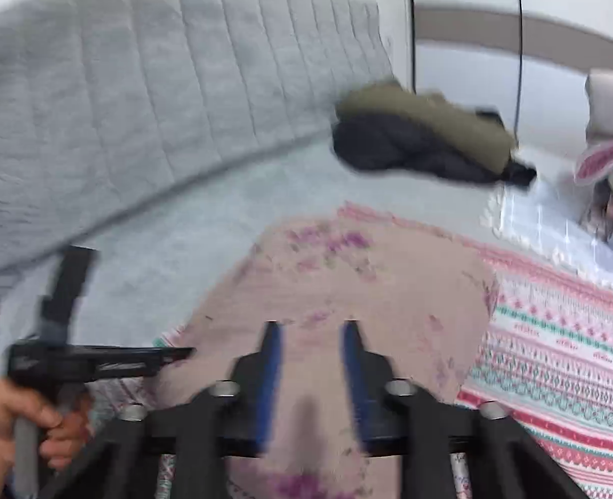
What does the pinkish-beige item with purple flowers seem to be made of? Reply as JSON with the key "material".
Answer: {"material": "fabric"}
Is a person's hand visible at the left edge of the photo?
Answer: Yes, part of a hand is visible at the left edge.
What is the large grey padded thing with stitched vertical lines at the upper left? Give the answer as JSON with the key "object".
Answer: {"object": "headboard"}
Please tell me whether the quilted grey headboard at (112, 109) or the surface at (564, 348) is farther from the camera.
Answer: quilted grey headboard at (112, 109)
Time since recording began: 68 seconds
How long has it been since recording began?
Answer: 68 seconds
